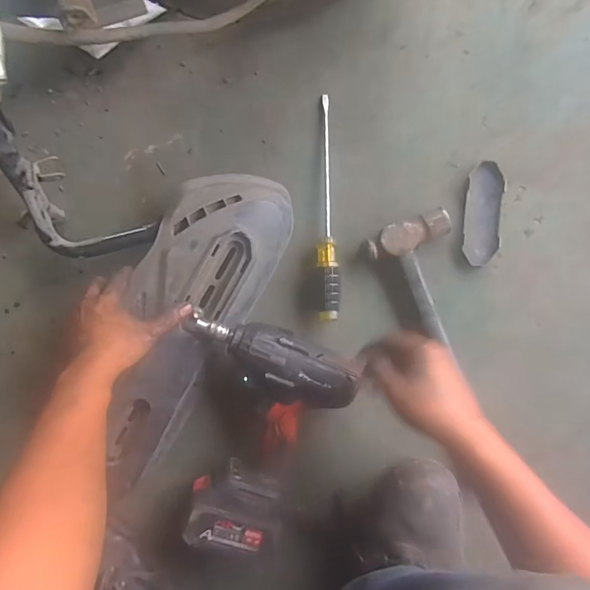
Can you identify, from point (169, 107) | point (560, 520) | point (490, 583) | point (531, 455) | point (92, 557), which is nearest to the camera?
point (490, 583)

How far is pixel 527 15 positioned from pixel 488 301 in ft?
1.19

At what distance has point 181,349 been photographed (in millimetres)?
517

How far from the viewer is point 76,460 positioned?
13.79 inches

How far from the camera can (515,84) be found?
551mm

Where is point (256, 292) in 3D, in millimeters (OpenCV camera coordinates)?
(-50, -3, 557)

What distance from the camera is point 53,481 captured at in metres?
0.33

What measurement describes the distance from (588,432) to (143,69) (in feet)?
2.45

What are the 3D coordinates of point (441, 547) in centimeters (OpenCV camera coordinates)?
(16.3, 28.3, 48.3)

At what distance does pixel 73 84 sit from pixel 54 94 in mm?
30

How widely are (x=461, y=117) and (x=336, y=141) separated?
163mm

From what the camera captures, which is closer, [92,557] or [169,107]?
[92,557]

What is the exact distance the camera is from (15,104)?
610 millimetres

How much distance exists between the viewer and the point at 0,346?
615 mm

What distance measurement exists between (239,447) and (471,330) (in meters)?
0.34

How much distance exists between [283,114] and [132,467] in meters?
0.49

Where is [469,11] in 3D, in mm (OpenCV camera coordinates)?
(223, -362, 550)

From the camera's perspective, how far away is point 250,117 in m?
0.58

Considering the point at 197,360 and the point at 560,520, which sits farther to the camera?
the point at 197,360

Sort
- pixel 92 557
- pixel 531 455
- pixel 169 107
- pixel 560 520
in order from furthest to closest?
pixel 169 107
pixel 531 455
pixel 560 520
pixel 92 557

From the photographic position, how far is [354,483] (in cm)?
54.4

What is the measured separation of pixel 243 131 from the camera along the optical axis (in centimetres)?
58.2

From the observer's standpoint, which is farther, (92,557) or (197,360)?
(197,360)
